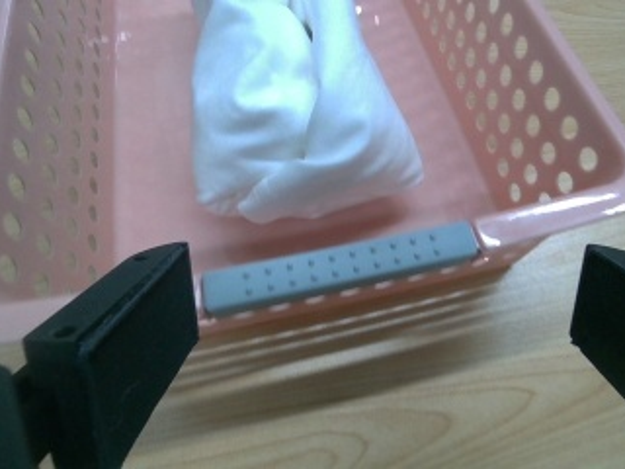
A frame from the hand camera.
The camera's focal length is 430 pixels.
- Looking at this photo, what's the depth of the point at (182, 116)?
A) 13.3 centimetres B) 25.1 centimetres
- B
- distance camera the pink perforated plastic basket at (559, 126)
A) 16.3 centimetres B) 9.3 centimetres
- A
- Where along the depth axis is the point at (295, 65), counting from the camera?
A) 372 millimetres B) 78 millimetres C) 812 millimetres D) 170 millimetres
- D
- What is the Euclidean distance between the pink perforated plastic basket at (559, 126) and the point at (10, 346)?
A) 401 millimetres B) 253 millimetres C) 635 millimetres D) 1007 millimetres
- B
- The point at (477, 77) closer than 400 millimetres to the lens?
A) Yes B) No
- A
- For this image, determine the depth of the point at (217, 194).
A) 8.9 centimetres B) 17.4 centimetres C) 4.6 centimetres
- B
